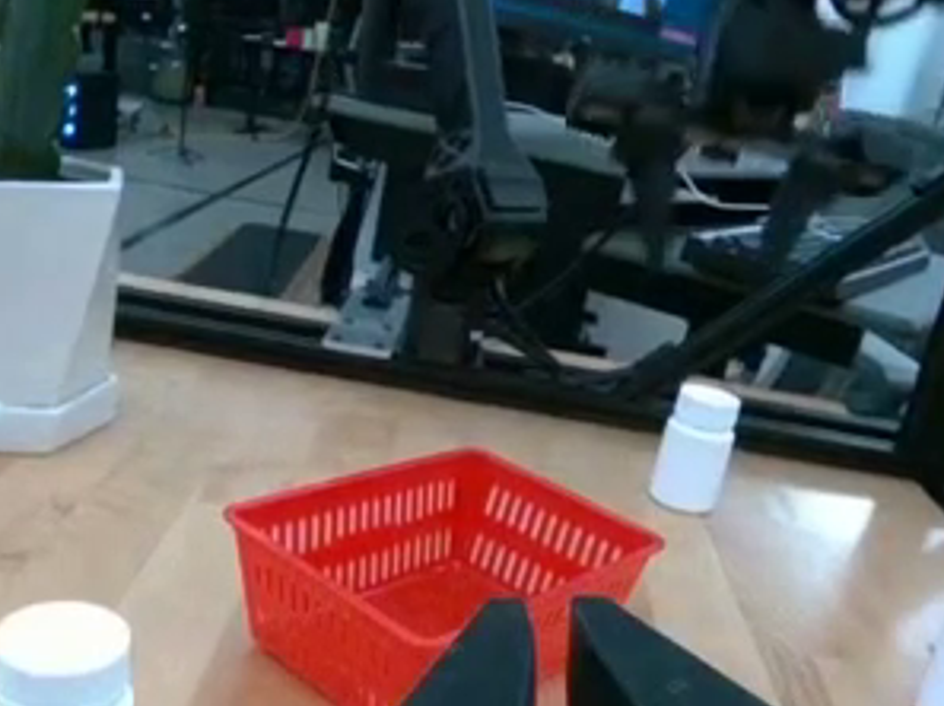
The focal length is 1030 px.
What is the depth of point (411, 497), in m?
0.474
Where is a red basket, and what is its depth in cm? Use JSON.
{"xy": [386, 548], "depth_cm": 46.8}
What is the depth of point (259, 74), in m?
4.564
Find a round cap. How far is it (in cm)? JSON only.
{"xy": [61, 640], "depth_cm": 27.8}
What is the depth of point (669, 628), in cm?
48.4
